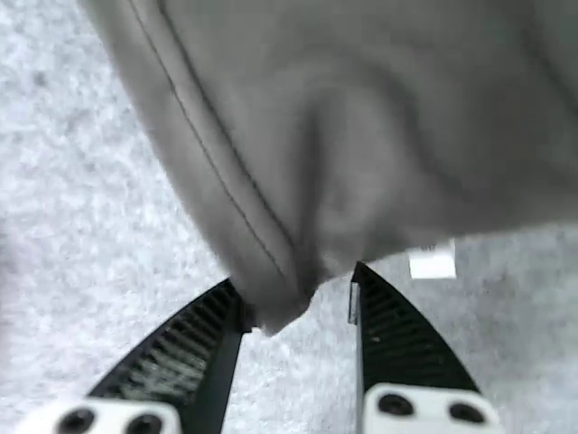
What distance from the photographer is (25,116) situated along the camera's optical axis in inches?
5.18

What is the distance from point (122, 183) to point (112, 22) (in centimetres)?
5.6

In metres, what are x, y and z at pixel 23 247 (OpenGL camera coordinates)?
(-0.099, -0.014, -0.160)

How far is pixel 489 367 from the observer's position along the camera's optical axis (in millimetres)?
206

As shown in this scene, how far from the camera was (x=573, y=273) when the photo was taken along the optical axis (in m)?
0.173

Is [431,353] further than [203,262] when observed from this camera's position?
No

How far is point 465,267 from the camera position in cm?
17.4

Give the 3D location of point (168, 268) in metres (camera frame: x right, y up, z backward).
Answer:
(-0.045, -0.023, -0.168)

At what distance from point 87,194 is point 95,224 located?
0.013 m

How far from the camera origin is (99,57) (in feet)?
0.398

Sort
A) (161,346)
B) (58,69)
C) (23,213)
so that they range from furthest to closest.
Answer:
(23,213)
(58,69)
(161,346)

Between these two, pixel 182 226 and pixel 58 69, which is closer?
pixel 58 69

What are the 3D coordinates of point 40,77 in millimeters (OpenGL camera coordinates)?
(-72, 41, -125)

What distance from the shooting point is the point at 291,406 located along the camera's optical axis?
0.221 metres

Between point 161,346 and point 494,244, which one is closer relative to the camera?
point 161,346

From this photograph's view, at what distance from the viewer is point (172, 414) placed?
0.071 m

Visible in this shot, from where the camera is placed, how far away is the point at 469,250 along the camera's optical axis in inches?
6.65

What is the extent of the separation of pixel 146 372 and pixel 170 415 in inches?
0.65

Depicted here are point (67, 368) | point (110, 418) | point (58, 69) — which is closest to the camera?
point (110, 418)

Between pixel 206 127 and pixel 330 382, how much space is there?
15.3 centimetres

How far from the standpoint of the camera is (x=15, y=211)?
0.151 meters
